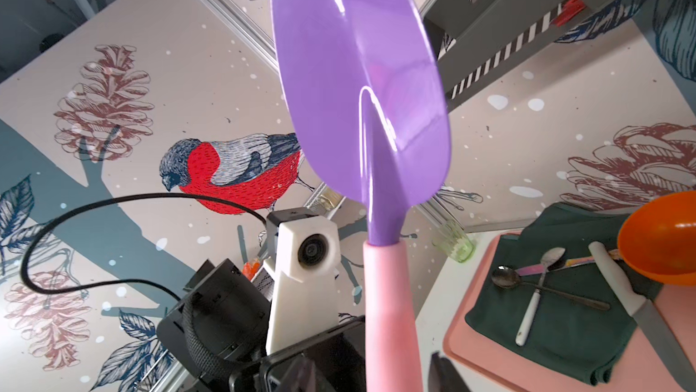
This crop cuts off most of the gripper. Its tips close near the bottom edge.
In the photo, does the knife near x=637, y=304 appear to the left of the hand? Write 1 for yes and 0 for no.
0

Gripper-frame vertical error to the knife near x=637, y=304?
down by 18.2 cm

